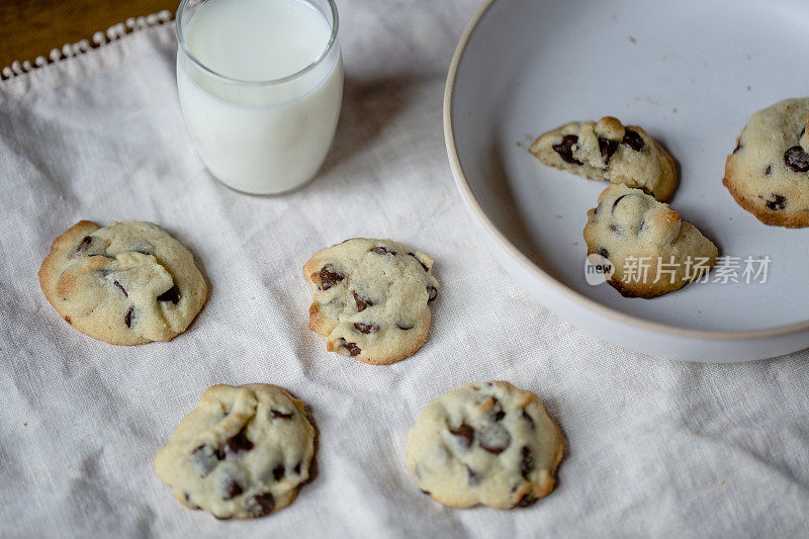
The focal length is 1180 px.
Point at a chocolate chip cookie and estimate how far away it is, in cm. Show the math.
Pixel: (122, 281)
Endpoints: (41, 265), (203, 299)
Apparent size = √((203 - 41)² + (299 - 265)²) = 166 px
Physical size ≈ 6.8 cm
Depth = focal length × physical size / apparent size = 1180 × 6.8 / 166 = 48.3 cm
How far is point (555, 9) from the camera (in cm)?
54.5
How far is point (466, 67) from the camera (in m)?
0.51
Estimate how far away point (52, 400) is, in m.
0.47
